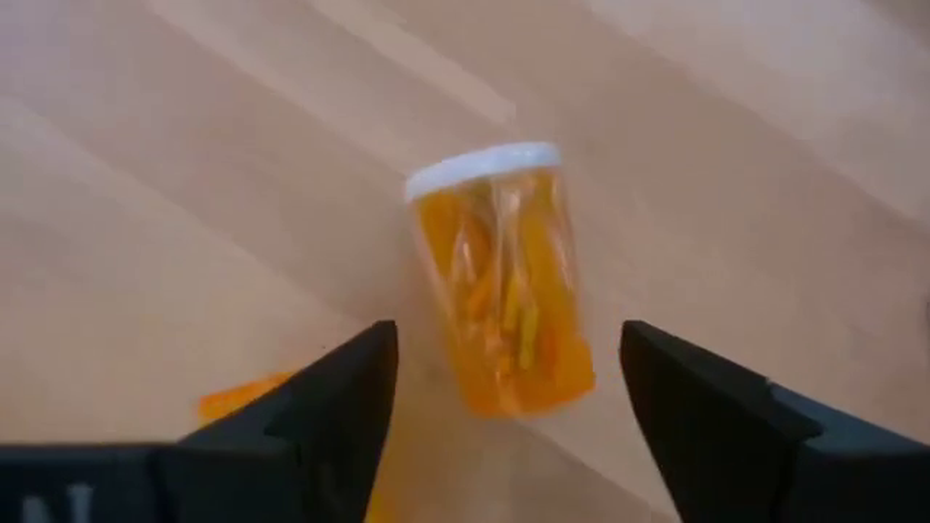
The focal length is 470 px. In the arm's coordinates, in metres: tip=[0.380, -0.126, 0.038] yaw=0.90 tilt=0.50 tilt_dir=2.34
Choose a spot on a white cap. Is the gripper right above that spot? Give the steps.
White cap: at (459, 169)
Going straight down, the gripper lands at: (499, 339)
Gap right in the image: about -0.011 m
Gap up in the image: about 0.045 m
Image right, in the arm's axes = (cos(yaw), sin(yaw)) = (cos(0.90), sin(0.90)) = (0.622, 0.783)
Image up, in the arm's axes = (-sin(yaw), cos(yaw)) = (-0.783, 0.622)
Move = gap right * image right + gap up * image up = -0.011 * (0.622, 0.783) + 0.045 * (-0.783, 0.622) = (-0.042, 0.019) m
New position = tip + move = (0.380, -0.126) + (-0.042, 0.019) = (0.338, -0.107) m
Distance to move = sqrt((-0.042)^2 + 0.019^2) = 0.046 m
Lined up (within 0.02 m)? 0.046 >= 0.02, so no
